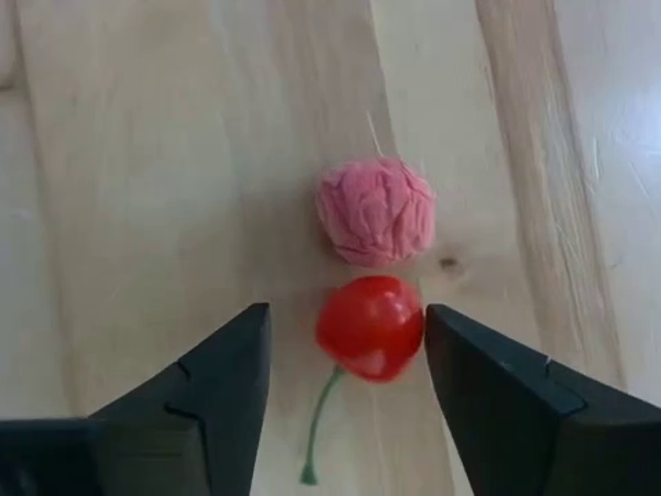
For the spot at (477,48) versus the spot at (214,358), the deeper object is the spot at (477,48).
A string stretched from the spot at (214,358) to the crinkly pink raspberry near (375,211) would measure 5.1cm.
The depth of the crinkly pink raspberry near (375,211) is 10.6cm.
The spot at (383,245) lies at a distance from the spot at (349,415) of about 4.8cm.
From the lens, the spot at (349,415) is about 12.1cm away.
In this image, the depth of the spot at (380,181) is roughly 10.9cm.
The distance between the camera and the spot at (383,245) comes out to 10.7cm.
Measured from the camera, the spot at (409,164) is 12.3cm away.
